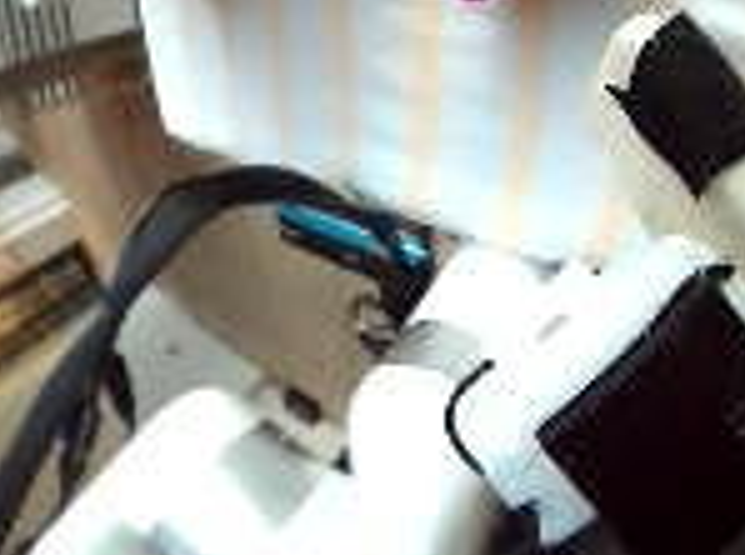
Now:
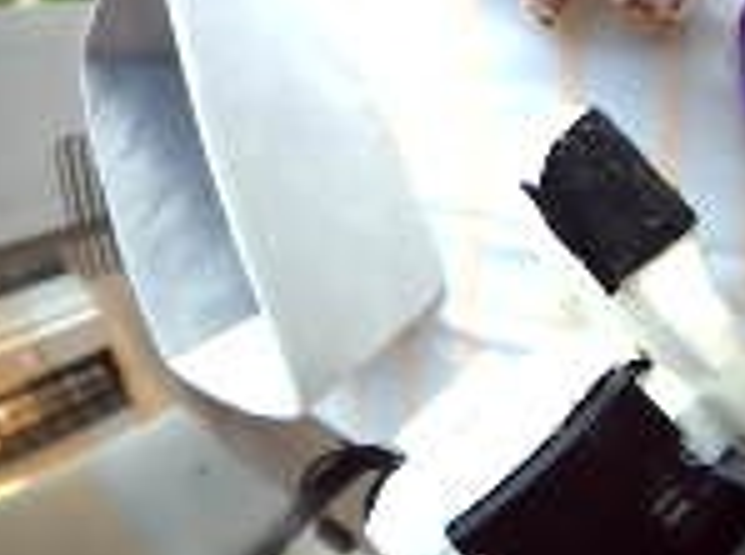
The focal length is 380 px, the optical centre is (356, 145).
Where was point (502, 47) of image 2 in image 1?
out of view
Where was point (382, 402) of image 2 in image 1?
[307, 79]
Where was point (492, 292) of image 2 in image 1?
out of view
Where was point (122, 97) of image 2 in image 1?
out of view
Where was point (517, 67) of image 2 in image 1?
out of view
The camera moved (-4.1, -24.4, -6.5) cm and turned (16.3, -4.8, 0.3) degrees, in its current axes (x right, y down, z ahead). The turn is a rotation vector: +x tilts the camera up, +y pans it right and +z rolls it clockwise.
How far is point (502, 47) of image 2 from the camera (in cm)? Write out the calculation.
Same point in image 1: out of view, so can't triangulate
Estimated depth ≈ 23.8 cm
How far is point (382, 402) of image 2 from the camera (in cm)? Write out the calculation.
Same point in image 1: (307, 79)
Lens distortion: too large to triangulate
Estimated depth ≈ 36.1 cm
